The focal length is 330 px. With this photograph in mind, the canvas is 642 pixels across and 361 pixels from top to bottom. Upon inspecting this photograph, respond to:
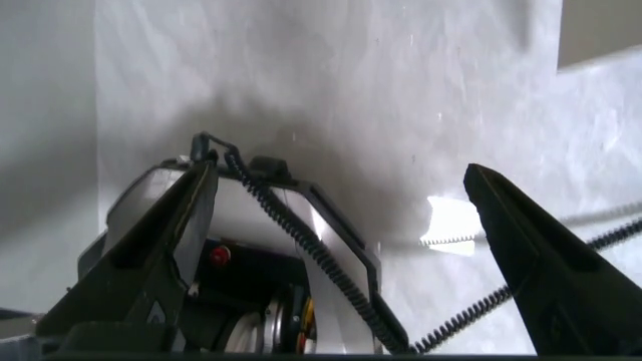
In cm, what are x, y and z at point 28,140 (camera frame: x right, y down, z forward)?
(-57.0, -7.7, 63.9)

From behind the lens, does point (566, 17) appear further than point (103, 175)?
No

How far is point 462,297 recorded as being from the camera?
0.691m

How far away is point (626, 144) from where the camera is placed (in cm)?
57.0

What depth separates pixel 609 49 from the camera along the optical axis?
0.336m

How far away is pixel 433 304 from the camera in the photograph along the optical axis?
27.90 inches

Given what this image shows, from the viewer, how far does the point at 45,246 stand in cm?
71.6

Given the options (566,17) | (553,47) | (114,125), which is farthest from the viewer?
(114,125)

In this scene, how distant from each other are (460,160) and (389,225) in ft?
0.626

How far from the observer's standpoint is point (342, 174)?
2.263ft

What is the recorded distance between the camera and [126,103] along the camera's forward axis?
29.55 inches

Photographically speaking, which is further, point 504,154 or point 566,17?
point 504,154

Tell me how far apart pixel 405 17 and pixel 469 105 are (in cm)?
20.3

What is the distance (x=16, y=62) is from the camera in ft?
1.948

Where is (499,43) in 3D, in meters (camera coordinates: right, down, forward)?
(0.322, -0.245, 0.586)

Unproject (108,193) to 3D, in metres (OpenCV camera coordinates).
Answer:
(-0.528, 0.033, 0.819)

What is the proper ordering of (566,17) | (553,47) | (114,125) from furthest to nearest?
1. (114,125)
2. (553,47)
3. (566,17)

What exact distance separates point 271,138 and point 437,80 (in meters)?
0.351

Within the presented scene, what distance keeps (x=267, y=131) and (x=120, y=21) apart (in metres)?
0.407

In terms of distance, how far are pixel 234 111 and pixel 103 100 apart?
0.328m

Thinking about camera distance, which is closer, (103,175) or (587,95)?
(587,95)

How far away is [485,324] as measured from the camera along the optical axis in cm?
67.0

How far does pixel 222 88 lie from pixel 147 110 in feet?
0.626
